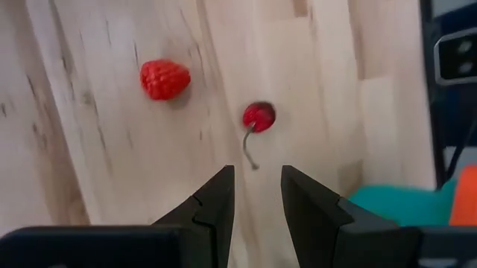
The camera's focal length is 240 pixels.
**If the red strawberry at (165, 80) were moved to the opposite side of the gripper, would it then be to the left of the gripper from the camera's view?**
no

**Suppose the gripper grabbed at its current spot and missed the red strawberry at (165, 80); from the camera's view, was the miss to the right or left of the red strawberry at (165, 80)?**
right

